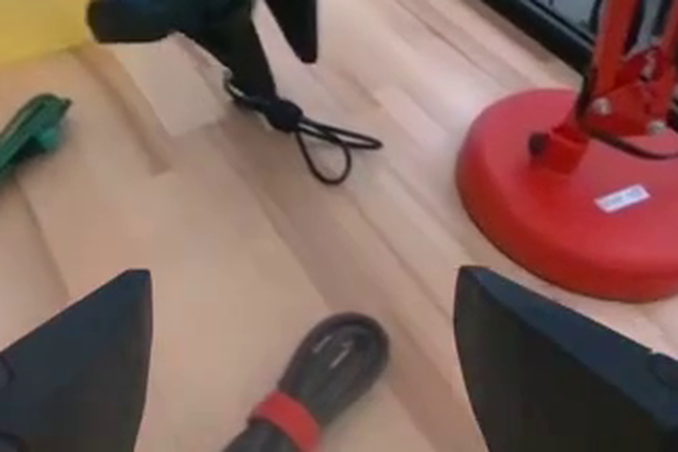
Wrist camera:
A sideways reach starts at the red lamp at (593, 195) and ends at the red strap at (281, 409). Which image direction is that, right or left?
Answer:
left
Seen by the camera, which item is not farther left, the red lamp at (593, 195) or the red strap at (281, 409)?
Answer:
the red lamp
Cropping slivers off the image's upper edge, which object is lost sooner, the red lamp at (593, 195) or the red strap at (281, 409)?
Answer:
the red lamp
